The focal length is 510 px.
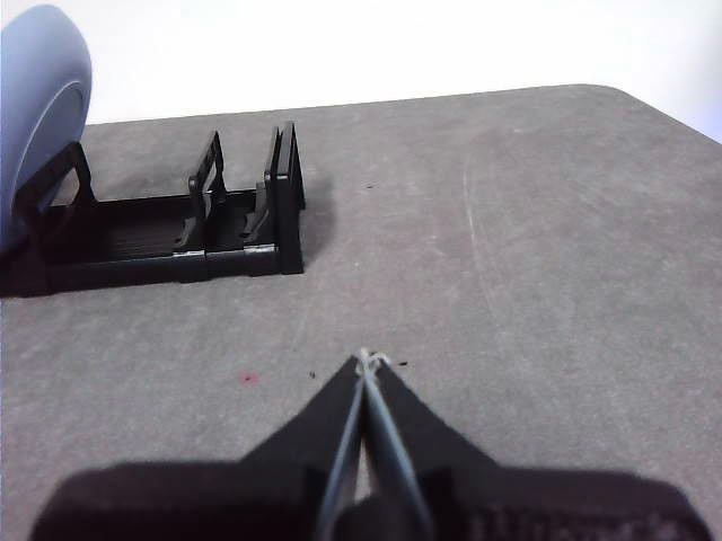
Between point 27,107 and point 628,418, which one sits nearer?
point 628,418

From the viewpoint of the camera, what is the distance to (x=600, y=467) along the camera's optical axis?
0.760ft

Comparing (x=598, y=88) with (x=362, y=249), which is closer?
(x=362, y=249)

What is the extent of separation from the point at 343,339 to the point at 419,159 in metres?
0.292

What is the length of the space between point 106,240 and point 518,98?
21.92 inches

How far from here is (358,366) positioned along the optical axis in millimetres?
120

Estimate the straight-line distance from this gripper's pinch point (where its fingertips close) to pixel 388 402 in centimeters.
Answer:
3.3

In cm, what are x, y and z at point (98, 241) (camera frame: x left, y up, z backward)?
(21.9, 2.2, -41.3)

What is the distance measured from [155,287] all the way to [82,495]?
0.341 metres

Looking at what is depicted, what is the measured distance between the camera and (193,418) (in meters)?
0.266

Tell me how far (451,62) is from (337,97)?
16.2 cm

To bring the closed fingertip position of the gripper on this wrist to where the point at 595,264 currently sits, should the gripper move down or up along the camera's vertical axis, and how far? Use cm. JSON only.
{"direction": "up", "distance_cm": 2.9}

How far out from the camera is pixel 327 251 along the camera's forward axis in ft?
1.311

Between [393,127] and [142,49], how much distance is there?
0.337 meters

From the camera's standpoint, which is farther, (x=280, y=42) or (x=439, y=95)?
(x=439, y=95)

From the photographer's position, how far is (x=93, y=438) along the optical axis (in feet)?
0.849

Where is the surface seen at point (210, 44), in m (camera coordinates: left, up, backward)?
(0.205, 0.289, -0.657)

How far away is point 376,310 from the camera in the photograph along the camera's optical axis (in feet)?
1.097

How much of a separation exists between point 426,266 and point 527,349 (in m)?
0.104

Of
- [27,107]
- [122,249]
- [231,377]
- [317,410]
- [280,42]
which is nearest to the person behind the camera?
[317,410]

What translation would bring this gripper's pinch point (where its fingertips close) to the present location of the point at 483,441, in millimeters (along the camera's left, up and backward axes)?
(-55, -58, -113)

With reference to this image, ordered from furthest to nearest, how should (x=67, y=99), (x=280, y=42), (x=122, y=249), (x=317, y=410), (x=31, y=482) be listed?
(x=280, y=42) → (x=122, y=249) → (x=67, y=99) → (x=31, y=482) → (x=317, y=410)

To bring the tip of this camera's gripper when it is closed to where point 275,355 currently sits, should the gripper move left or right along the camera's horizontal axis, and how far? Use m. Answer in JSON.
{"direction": "left", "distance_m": 0.056}

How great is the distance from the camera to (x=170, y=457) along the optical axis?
0.248m

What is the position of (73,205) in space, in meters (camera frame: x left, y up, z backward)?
(0.247, 0.053, -0.427)

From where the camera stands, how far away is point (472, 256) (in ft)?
1.252

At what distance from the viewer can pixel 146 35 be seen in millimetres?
645
